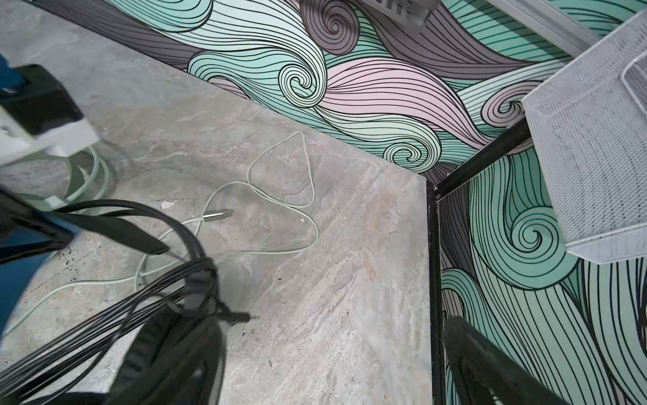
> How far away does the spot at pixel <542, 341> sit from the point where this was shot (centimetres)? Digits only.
36
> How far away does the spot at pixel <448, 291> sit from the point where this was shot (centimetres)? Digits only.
56
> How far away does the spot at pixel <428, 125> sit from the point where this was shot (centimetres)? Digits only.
56
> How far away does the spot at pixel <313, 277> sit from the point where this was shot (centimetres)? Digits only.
44
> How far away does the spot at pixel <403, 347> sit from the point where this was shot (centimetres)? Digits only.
44
